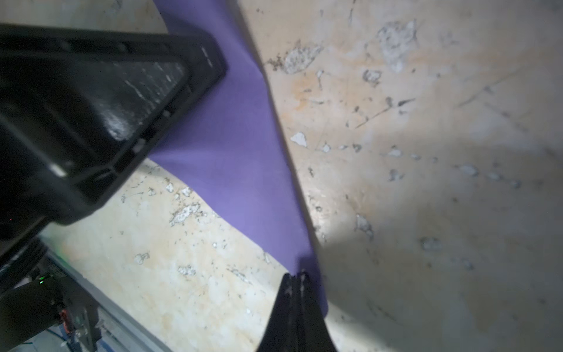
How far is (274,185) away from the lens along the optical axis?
0.097 m

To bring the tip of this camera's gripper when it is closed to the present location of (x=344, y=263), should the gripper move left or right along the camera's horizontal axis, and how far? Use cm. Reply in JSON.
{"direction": "right", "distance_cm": 2.5}

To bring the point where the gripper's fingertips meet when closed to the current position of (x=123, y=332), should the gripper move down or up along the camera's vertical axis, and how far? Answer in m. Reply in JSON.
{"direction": "down", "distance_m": 0.112}

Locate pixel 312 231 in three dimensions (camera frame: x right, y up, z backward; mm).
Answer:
(11, -27, -95)

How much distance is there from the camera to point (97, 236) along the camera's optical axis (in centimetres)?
20.9

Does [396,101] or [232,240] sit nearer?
[396,101]

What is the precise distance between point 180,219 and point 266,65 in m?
0.113

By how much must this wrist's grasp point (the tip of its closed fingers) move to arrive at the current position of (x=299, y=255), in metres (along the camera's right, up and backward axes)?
(0.004, 0.012, -0.002)

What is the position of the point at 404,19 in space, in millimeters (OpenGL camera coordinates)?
(39, 48, -67)

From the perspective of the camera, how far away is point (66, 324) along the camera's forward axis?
0.242 m

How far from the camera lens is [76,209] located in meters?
0.075

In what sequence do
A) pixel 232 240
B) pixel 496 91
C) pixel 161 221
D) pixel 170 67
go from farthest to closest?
pixel 161 221
pixel 232 240
pixel 170 67
pixel 496 91

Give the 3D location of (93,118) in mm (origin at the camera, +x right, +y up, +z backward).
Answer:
(-73, 18, -73)

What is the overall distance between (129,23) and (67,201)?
118 mm

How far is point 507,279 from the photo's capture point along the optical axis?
0.218ft

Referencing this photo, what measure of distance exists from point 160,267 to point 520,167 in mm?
219

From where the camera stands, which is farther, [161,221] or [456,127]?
[161,221]

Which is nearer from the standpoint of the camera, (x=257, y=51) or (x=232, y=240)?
(x=257, y=51)

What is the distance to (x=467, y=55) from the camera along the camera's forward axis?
0.062 metres

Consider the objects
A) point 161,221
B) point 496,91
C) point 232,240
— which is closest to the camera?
point 496,91

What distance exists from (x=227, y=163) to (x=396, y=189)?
0.079 meters

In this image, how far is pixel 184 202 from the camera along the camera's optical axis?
0.443 ft

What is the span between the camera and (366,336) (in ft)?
0.302

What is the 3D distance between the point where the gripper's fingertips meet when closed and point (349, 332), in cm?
3.6

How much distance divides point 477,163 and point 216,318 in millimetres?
169

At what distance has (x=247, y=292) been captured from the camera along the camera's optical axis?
0.400ft

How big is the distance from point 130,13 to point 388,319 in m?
0.217
